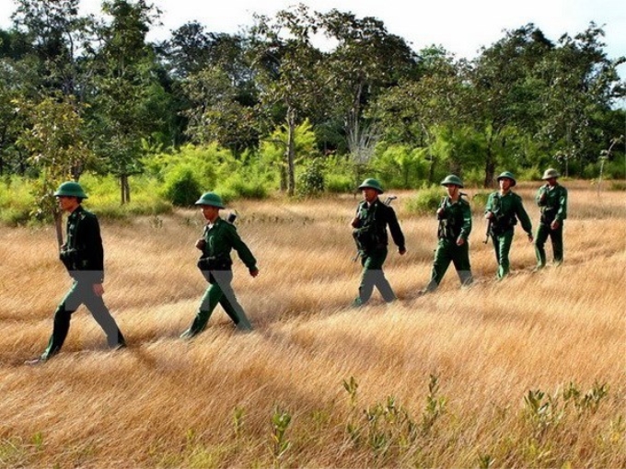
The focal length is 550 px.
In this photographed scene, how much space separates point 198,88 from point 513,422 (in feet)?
112

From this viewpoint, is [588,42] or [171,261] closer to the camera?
[171,261]

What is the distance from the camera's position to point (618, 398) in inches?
149

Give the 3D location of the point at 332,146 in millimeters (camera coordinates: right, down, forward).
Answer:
(1469, -6524, 40625)

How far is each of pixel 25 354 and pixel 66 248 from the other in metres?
1.16

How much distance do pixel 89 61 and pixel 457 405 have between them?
2045cm

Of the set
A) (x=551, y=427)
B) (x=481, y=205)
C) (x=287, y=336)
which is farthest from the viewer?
(x=481, y=205)

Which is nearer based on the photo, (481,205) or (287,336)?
(287,336)

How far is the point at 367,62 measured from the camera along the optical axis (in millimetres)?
22062

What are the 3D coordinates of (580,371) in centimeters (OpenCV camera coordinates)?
(207, 106, 424)

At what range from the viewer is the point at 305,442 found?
10.7 feet

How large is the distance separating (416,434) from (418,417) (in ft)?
0.86

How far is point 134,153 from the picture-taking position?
19766mm

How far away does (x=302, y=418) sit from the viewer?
355 cm

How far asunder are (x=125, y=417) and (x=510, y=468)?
92.2 inches

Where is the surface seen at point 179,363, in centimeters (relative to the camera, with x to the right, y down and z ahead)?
(-112, 108, 459)

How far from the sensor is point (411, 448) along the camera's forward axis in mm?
3098

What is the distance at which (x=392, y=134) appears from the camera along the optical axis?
3181 centimetres

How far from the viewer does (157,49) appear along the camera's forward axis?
44.9 metres

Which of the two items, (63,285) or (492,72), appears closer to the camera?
(63,285)

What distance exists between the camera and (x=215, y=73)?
32406 mm

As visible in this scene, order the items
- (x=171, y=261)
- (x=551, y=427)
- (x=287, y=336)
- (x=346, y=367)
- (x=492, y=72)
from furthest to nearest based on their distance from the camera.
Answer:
(x=492, y=72) → (x=171, y=261) → (x=287, y=336) → (x=346, y=367) → (x=551, y=427)

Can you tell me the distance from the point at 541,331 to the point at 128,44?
19.0 metres
